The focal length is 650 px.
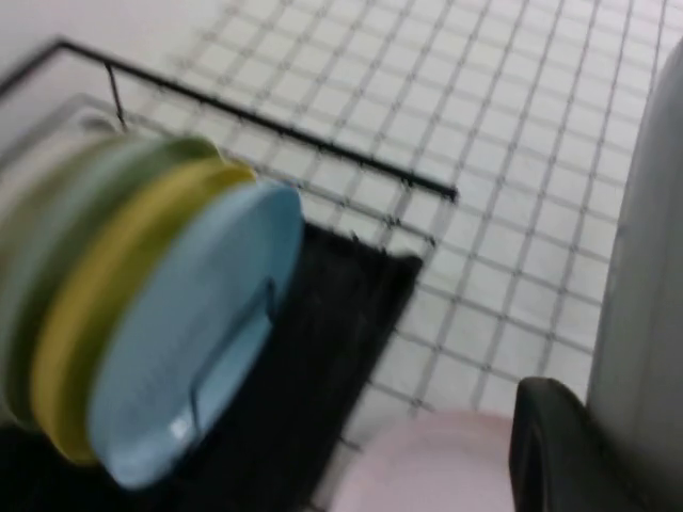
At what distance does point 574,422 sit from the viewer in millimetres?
95

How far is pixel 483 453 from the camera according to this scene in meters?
0.40

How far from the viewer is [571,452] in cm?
8.7

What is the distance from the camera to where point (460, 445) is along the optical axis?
400mm

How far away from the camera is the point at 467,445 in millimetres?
400

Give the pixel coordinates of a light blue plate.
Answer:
(187,341)

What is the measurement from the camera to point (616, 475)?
0.08m

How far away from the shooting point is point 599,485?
0.259 ft
